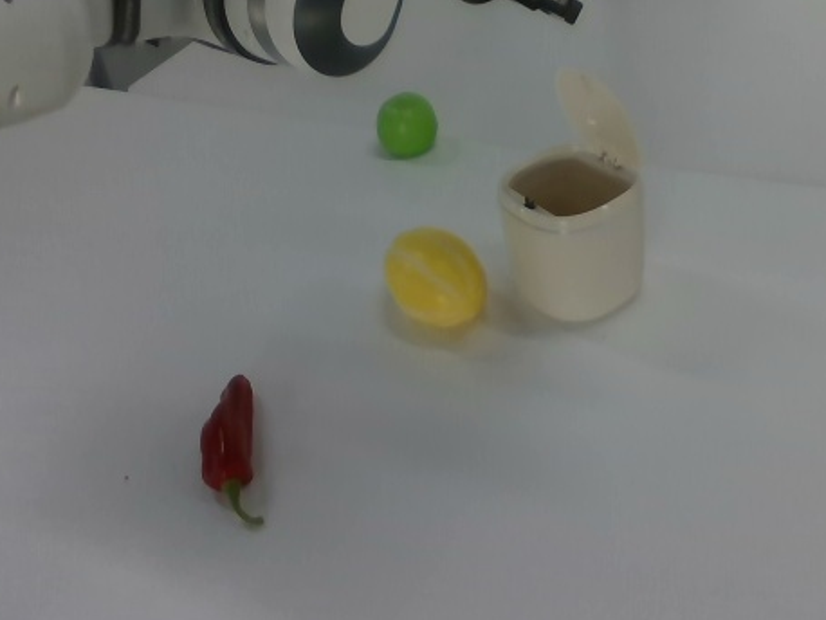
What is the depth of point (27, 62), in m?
0.567
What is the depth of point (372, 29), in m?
0.740
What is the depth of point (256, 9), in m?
0.735
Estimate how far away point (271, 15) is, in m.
0.726
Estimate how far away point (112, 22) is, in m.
0.727
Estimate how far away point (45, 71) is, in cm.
57.8
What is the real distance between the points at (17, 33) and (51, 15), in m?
0.022
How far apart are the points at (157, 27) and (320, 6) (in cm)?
12.9
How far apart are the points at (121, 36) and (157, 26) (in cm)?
3.0
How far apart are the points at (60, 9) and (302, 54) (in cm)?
18.5
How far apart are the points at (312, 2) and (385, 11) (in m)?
0.054
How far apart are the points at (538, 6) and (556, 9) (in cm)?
5.1
